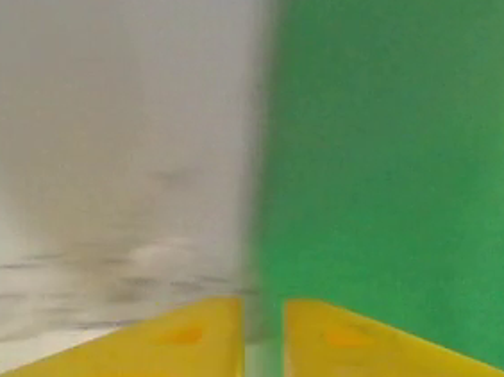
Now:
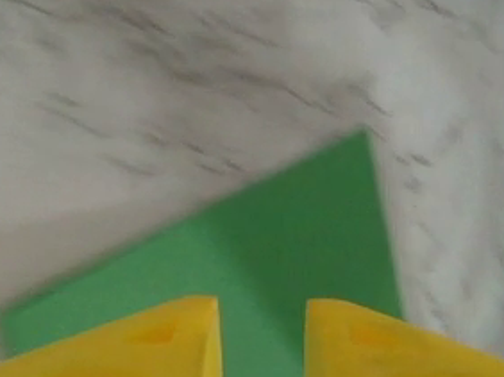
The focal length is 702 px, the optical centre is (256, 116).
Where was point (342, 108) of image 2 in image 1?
out of view
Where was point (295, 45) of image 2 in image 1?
out of view
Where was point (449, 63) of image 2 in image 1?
out of view
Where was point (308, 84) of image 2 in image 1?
out of view
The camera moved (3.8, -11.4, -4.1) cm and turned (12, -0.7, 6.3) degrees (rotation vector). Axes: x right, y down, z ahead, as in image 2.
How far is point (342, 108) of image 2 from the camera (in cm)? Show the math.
Match in image 1: out of view, so can't triangulate
Estimated depth: about 17.2 cm
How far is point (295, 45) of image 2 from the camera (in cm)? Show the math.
Match in image 1: out of view, so can't triangulate
Estimated depth: about 16.1 cm
